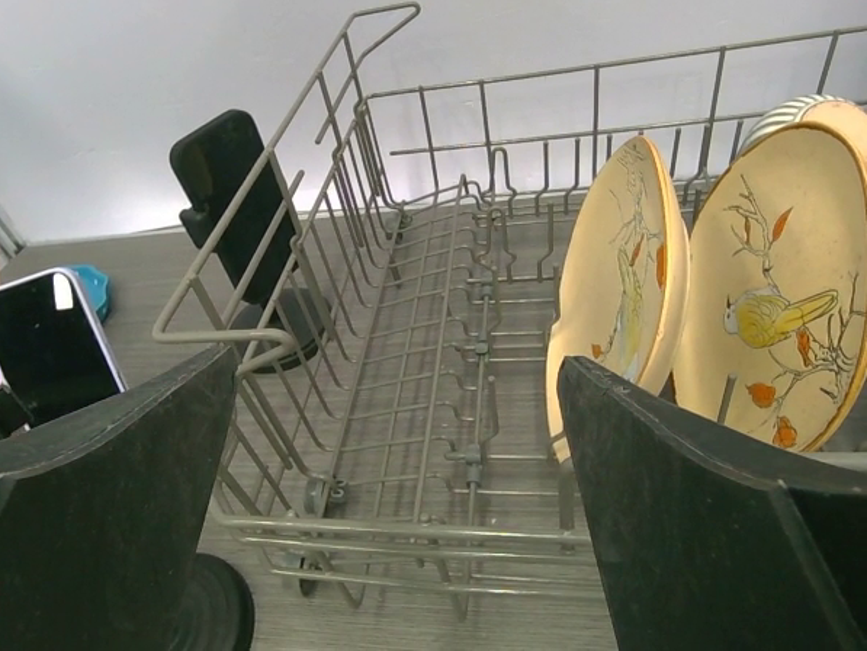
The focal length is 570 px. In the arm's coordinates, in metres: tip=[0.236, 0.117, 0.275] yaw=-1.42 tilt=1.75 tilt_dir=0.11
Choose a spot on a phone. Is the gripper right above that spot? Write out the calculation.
Phone: at (39, 327)
Spot straight below the gripper: below the picture
Gap right in the picture ≈ -0.295 m
Gap up in the picture ≈ 0.198 m
Picture right, in the arm's axes = (cos(yaw), sin(yaw)) = (cos(-1.42), sin(-1.42)) = (0.150, -0.989)
Picture up, in the arm's axes = (-sin(yaw), cos(yaw)) = (0.989, 0.150)
Move = gap right * picture right + gap up * picture up = -0.295 * (0.150, -0.989) + 0.198 * (0.989, 0.150) = (0.152, 0.321) m
Target = tip + move = (0.236, 0.117) + (0.152, 0.321) = (0.388, 0.438) m
Distance to move = sqrt(0.152^2 + 0.321^2) = 0.355 m
Lined up (within 0.02 m)? 0.355 >= 0.02, so no
